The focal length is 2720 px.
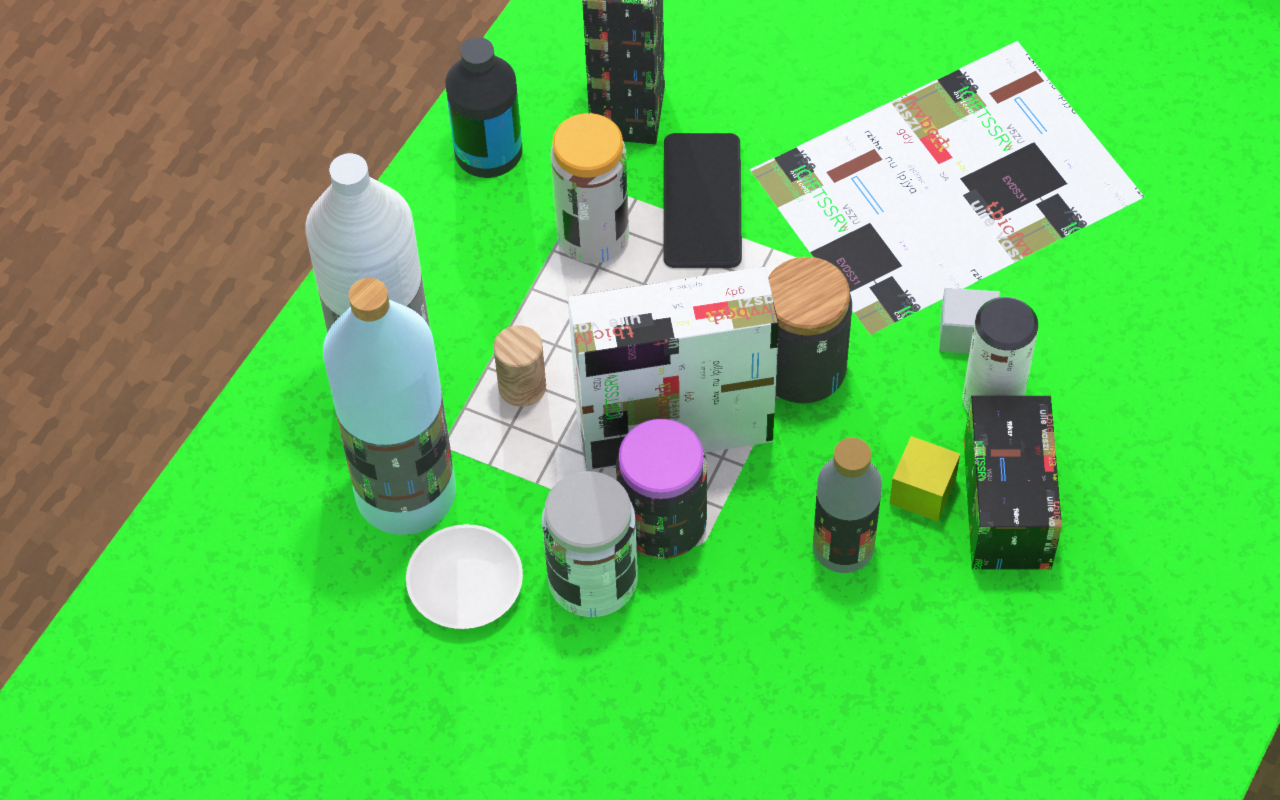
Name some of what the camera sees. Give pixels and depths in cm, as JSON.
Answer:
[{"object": "jar", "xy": [590, 188], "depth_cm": 236.8}, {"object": "can", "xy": [1001, 349], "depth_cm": 227.1}]

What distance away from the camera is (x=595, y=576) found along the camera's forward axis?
2225 millimetres

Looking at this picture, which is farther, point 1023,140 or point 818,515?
point 1023,140

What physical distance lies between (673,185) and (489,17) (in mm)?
984

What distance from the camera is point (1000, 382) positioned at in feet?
7.59

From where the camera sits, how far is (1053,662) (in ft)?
7.43

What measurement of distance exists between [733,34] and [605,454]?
492 mm

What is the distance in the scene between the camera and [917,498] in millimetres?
2317

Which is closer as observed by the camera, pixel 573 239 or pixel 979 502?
pixel 979 502

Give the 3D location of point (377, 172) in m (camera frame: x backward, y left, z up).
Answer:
(-3.307, 0.319, 0.276)

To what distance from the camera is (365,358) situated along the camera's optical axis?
2.12 m

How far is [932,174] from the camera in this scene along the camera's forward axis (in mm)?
2521

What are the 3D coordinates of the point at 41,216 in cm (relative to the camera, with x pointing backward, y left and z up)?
(-328.3, 72.1, 22.1)

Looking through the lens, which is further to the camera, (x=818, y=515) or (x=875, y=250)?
(x=875, y=250)

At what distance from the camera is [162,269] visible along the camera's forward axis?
3.24m

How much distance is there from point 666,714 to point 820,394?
32.6 cm

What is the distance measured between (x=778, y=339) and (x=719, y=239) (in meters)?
0.19

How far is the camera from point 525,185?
8.280 ft
